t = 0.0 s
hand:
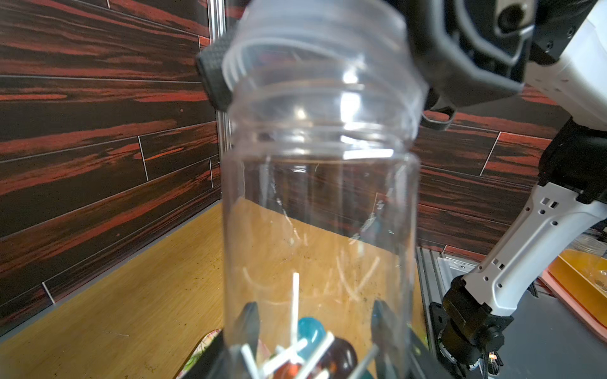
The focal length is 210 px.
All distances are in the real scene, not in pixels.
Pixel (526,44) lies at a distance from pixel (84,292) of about 0.68 metres.
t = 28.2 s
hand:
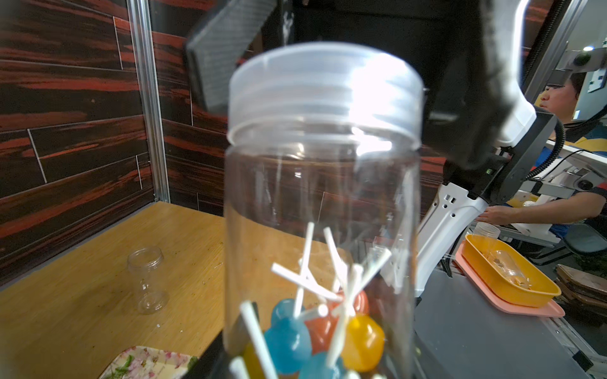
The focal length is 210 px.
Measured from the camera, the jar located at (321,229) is 0.06 metres away.
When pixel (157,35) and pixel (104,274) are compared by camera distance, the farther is pixel (157,35).
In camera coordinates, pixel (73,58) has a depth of 0.47 metres.
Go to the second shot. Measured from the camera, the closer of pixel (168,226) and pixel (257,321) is pixel (257,321).
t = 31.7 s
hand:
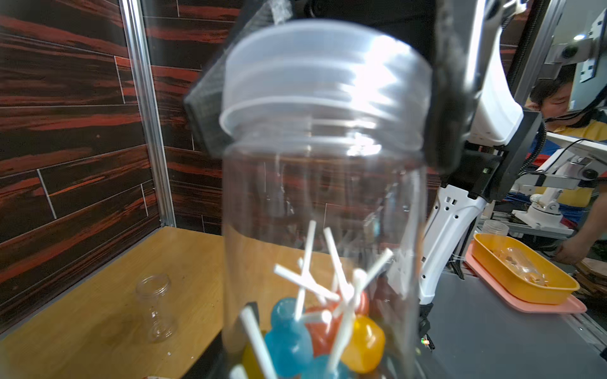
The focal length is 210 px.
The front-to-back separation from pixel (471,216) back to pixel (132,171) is 0.32 metres.
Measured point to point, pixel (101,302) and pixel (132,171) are 0.34 metres apart.
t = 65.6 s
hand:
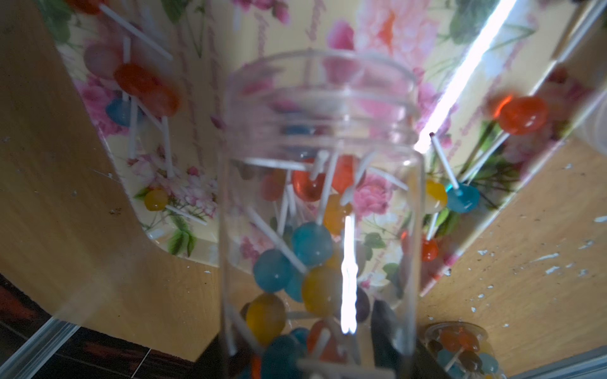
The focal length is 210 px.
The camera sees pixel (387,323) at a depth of 0.07 metres.
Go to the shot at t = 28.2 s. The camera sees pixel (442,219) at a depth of 0.35 metres.
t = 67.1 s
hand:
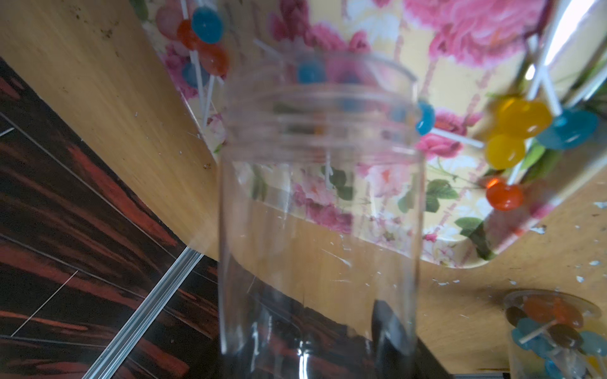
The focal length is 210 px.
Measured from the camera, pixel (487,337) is 0.25 metres away.
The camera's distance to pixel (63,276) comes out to 0.37 metres.
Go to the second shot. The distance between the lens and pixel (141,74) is 0.62 metres.
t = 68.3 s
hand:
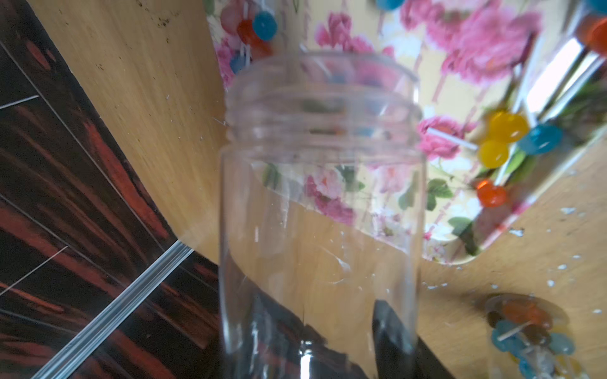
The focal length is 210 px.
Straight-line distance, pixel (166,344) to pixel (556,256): 0.72 metres.
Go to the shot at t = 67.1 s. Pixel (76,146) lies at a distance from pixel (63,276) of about 0.22 metres.
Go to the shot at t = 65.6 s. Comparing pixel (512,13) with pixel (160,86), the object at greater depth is pixel (160,86).
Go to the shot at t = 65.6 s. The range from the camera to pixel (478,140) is 0.10 metres.
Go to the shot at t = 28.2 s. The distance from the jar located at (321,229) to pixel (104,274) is 0.63 metres.
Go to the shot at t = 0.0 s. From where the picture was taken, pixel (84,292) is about 0.43 metres away.
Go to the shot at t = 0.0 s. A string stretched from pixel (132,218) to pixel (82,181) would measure 0.14 metres.
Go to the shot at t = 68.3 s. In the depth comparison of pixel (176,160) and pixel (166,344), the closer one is pixel (176,160).
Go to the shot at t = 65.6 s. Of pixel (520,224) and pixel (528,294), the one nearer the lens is pixel (520,224).
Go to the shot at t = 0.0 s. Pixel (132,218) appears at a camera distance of 0.53 metres.
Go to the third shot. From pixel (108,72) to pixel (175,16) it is 0.22 metres.
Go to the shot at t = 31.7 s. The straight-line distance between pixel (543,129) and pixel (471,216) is 0.15 metres.
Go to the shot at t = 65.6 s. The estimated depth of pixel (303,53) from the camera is 0.08 metres.
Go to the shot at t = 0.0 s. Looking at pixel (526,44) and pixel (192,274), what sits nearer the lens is pixel (526,44).
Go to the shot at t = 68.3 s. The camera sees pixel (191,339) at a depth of 0.54 metres.
